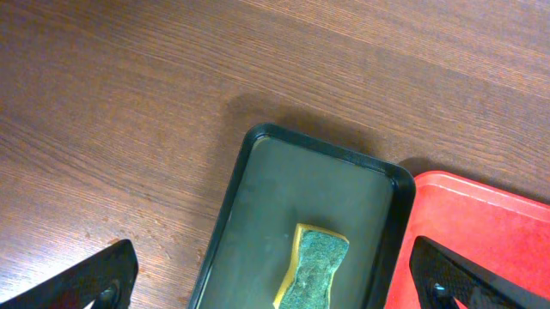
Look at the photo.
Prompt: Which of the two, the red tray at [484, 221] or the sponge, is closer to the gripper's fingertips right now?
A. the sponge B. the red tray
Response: A. the sponge

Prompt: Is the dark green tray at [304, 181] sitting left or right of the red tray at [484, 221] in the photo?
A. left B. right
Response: A. left

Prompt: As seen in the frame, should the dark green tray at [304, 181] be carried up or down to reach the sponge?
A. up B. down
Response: B. down

